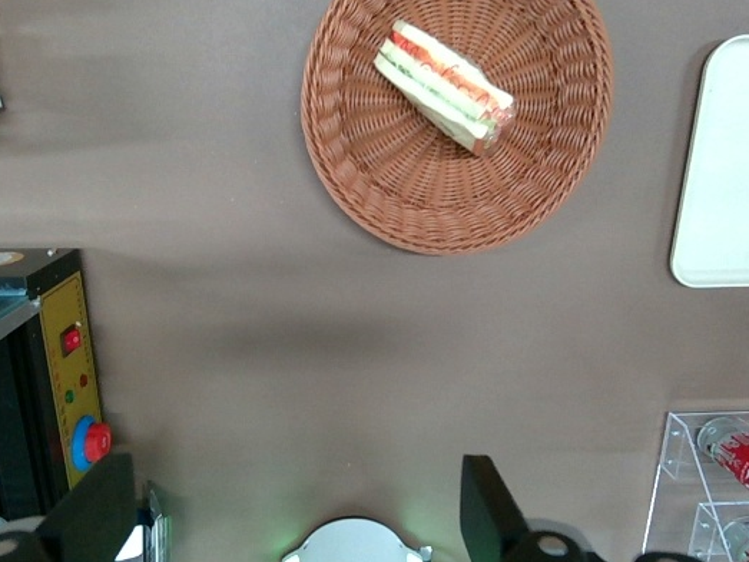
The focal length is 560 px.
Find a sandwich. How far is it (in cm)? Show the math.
Pixel: (441, 85)
Edge pixels: (420, 111), (464, 58)
Span in the image = √((464 - 420)² + (111 - 58)²) = 69 px
Physical span ≈ 5.8 cm
Depth = focal length · physical span / span in the image = 560 · 5.8 / 69 = 47.1 cm
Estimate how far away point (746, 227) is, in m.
0.622
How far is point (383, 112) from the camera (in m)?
0.565
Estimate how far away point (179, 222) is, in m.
0.603
